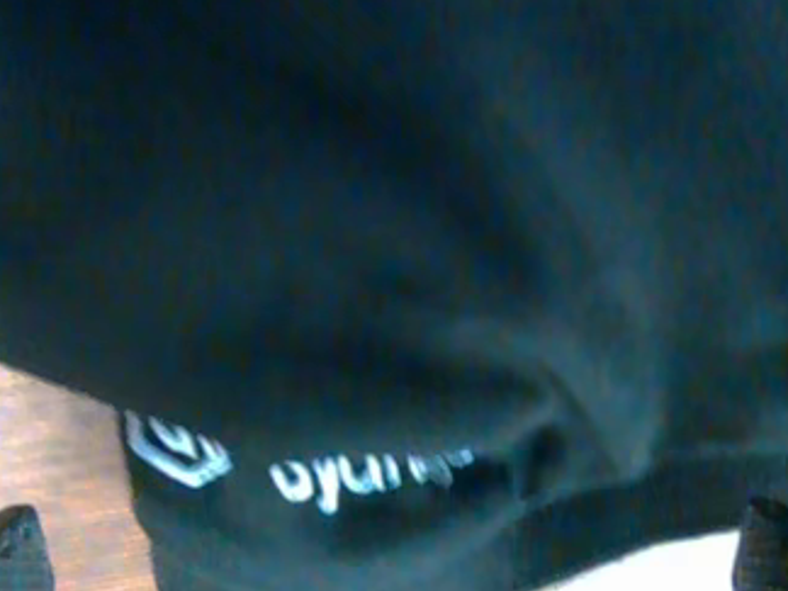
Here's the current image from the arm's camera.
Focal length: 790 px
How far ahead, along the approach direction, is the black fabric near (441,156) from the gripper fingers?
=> About 32 mm.
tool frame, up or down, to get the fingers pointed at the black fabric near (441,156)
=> Up.
